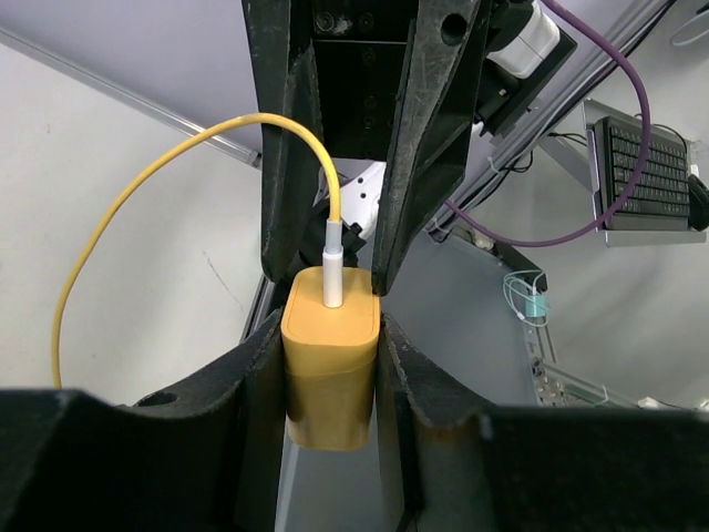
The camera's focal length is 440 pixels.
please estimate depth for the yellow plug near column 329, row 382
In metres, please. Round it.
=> approximately 0.12 metres
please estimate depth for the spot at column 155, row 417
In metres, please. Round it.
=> approximately 0.04 metres
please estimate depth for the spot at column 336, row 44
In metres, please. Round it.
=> approximately 0.16 metres
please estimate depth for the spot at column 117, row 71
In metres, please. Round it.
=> approximately 0.72 metres
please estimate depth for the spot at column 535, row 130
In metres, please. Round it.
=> approximately 0.70 metres
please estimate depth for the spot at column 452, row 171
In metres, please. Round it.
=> approximately 0.17 metres
